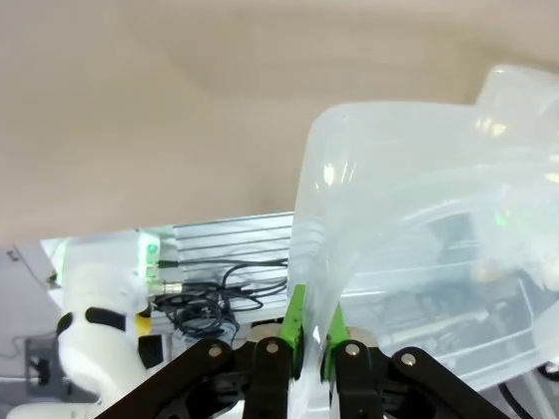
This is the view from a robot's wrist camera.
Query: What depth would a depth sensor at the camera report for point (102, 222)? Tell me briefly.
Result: Estimated at 36.6 centimetres.
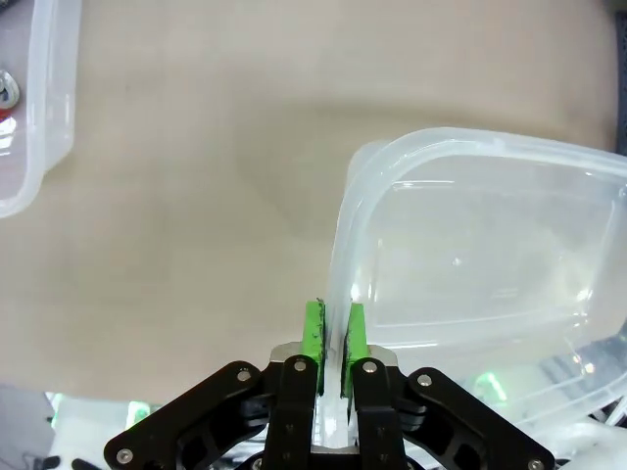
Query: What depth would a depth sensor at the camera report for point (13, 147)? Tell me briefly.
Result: Estimated at 22.3 centimetres.
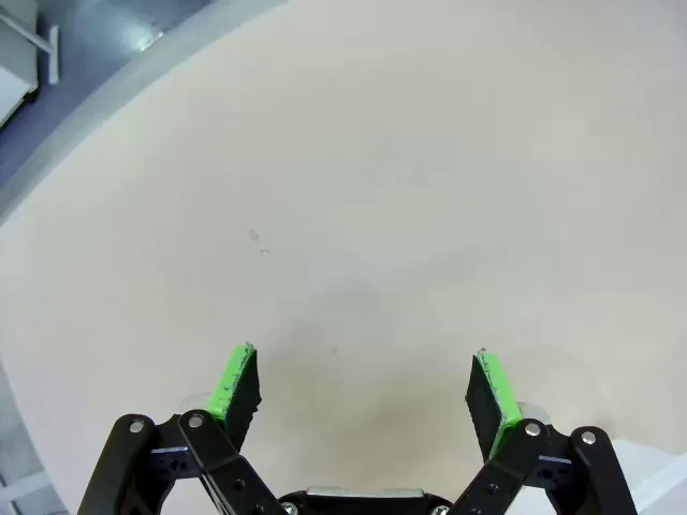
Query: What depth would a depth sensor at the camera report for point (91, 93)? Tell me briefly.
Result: Estimated at 123.7 centimetres.
